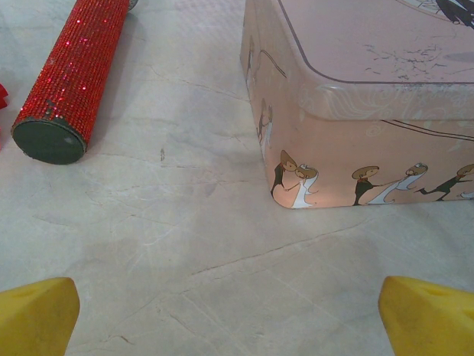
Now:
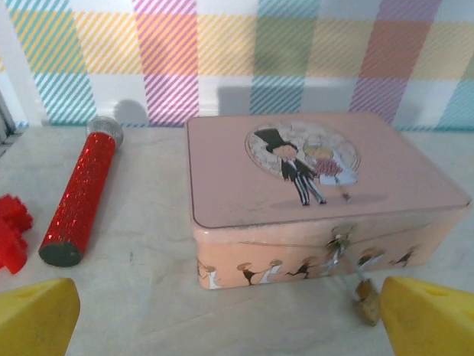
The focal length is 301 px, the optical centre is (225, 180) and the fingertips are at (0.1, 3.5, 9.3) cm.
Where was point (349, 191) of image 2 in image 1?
out of view
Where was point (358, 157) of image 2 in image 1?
out of view
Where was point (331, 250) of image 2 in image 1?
out of view
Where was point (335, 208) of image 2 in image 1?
out of view
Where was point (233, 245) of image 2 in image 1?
[370, 126]
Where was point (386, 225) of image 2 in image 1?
out of view
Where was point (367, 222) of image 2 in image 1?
out of view
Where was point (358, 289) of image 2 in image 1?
out of view
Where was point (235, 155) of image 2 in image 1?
out of view
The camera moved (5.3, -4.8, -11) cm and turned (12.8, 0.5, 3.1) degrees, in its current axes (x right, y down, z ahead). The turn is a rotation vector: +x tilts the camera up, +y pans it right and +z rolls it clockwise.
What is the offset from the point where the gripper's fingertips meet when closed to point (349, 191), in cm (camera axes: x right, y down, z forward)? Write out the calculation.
Same point in image 1: out of view, so can't triangulate
Depth ≈ 26.0 cm
Right of the camera = (x − centre x) × depth / focal length = (349 − 225) × 26.0 / 301 = 10.7 cm
Down from the camera = (y − centre y) × depth / focal length = (191 − 180) × 26.0 / 301 = 1.0 cm
Offset = (right, down, depth) − fingertips = (10.7, 1.0, 26.0) − (0.1, 3.5, 9.3) = (10.6, -2.5, 16.7) cm
Between the fingers? no
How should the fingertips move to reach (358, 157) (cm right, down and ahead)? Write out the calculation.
Same point in image 1: out of view, so can't triangulate
Depth ≈ 30.1 cm
Right of the camera = (x − centre x) × depth / focal length = (358 − 225) × 30.1 / 301 = 13.3 cm
Down from the camera = (y − centre y) × depth / focal length = (157 − 180) × 30.1 / 301 = -2.3 cm
Offset = (right, down, depth) − fingertips = (13.3, -2.3, 30.1) − (0.1, 3.5, 9.3) = (13.2, -5.8, 20.8) cm
Between the fingers? no
